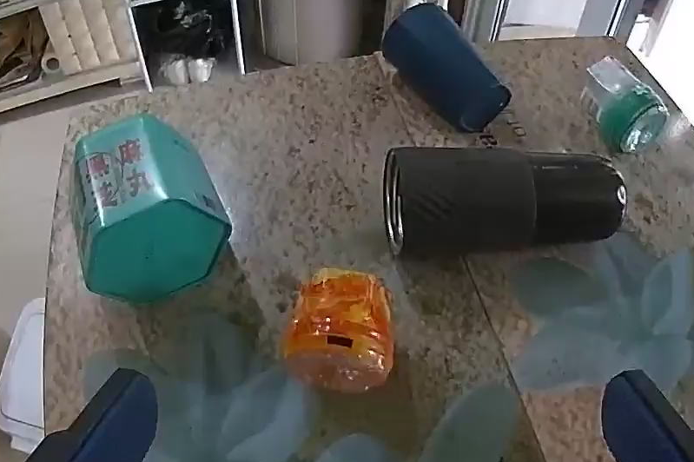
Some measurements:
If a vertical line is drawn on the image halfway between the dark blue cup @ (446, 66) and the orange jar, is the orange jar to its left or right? left
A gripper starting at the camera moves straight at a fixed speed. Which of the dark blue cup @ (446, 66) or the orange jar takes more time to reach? the dark blue cup
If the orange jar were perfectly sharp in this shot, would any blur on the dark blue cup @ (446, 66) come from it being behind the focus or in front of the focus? behind the focus
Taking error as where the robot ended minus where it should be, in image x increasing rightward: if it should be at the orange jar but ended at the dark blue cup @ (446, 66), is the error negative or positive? positive
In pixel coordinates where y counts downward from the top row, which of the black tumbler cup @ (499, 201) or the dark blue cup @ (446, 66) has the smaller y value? the dark blue cup
